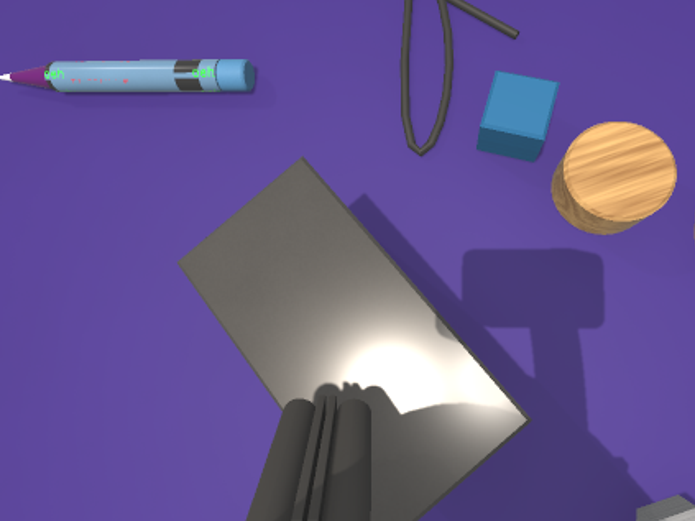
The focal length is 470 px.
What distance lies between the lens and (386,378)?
12.0cm

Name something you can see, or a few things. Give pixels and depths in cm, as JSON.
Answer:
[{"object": "cube", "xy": [516, 115], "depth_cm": 17.2}, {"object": "marker", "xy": [142, 76], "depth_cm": 22.2}, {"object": "nut", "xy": [677, 516], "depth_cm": 15.0}, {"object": "cylinder", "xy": [613, 178], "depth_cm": 16.2}, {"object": "block", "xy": [352, 341], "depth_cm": 12.4}]

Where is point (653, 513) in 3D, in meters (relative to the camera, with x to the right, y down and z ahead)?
(0.102, 0.084, 0.156)

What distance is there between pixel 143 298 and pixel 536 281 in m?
0.169

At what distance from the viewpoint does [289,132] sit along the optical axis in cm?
21.7

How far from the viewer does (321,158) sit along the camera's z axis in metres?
0.211

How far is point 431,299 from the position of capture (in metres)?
0.191

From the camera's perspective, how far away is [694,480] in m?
0.162

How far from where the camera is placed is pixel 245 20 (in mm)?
232

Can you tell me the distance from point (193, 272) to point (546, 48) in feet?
0.568

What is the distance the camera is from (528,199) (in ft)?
0.622

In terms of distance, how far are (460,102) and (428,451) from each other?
147mm

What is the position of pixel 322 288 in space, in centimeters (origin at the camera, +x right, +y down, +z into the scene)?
(-0.7, 0.7, 12.8)

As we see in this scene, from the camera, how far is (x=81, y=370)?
0.216 m

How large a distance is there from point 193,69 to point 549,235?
0.566 ft
